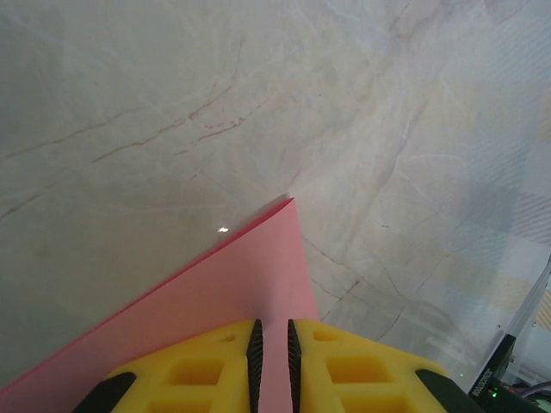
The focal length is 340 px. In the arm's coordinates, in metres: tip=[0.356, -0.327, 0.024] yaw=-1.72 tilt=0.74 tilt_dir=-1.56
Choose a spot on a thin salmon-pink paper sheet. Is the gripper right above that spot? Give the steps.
Thin salmon-pink paper sheet: at (253, 275)
Spot straight below the gripper: (264, 328)
Offset right in the picture ≈ -0.004 m
Offset up in the picture ≈ 0.019 m
Picture right, in the arm's axes = (cos(yaw), sin(yaw)) = (cos(-1.72), sin(-1.72)) = (-0.149, -0.989)
Picture up, in the arm's axes = (-sin(yaw), cos(yaw)) = (0.989, -0.149)
Move = offset right × picture right + offset up × picture up = -0.004 × (-0.149, -0.989) + 0.019 × (0.989, -0.149) = (0.019, 0.001) m
Target = tip + move = (0.356, -0.327) + (0.019, 0.001) = (0.375, -0.326) m
Length of the move = √(0.019² + 0.001²) = 0.019 m
Lined up (within 0.02 m)? 0.019 < 0.02, so yes
